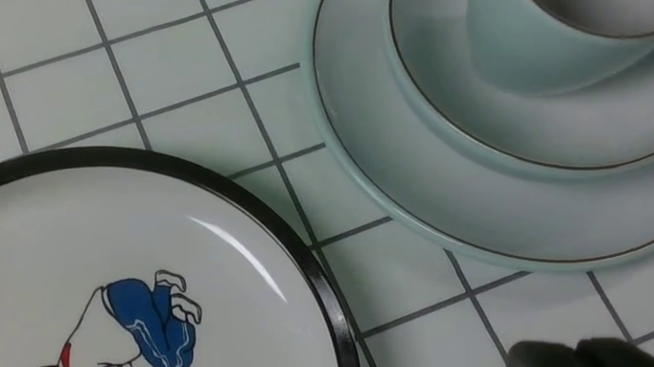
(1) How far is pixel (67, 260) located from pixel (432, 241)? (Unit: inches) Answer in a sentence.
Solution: The distance of pixel (67, 260) from pixel (432, 241) is about 5.4 inches.
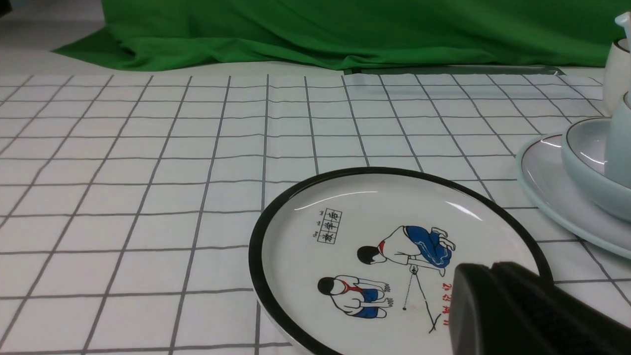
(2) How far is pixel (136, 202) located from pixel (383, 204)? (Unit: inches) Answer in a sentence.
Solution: The distance of pixel (136, 202) from pixel (383, 204) is about 7.6 inches.
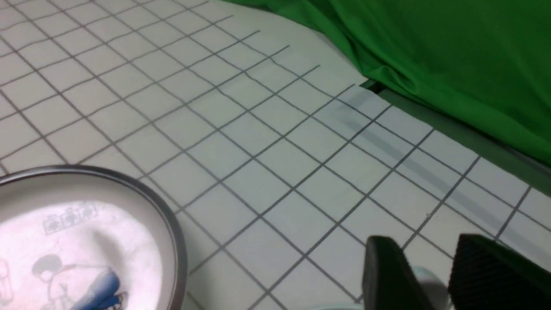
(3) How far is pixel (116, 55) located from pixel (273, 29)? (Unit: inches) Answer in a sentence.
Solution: The distance of pixel (116, 55) from pixel (273, 29) is about 7.3 inches.
